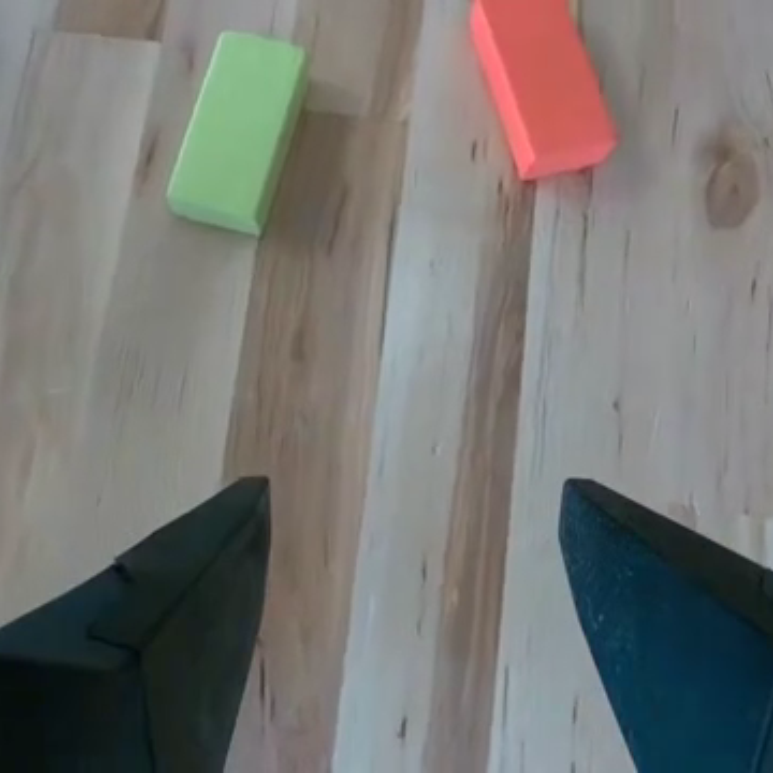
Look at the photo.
**Should a stitched panorama frame go on the left or right edge to reveal more space on the side of the gripper opposite the light green cube at [237, 140]?**
right

**Sliding the light green cube at [237, 140] straight sideways in the image until it meets the red block at [527, 44], which direction would it travel: left or right?**
right

